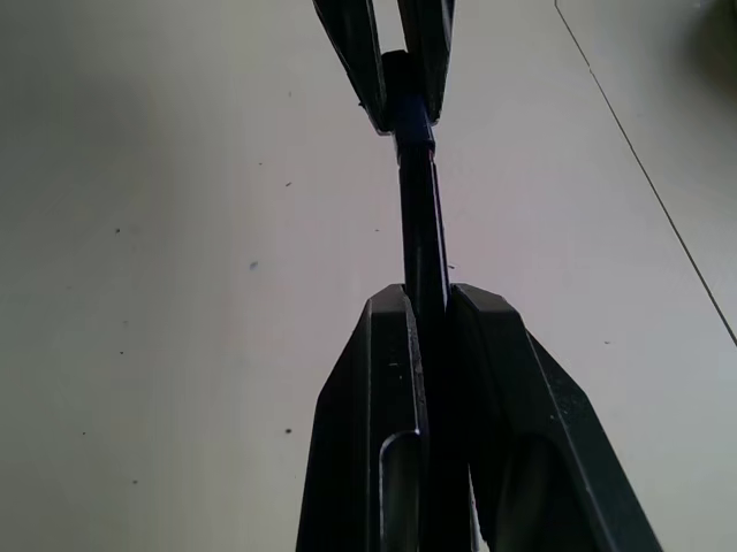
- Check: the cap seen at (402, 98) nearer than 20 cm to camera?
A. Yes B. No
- A
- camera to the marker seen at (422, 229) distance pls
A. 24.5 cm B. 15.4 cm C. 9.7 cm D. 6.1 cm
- C
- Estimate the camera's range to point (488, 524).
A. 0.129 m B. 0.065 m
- B
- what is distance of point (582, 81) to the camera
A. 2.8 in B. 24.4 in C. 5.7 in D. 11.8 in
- D
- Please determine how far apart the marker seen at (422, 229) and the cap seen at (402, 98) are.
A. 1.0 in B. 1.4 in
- B
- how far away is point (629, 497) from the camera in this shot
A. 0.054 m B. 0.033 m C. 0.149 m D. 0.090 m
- A
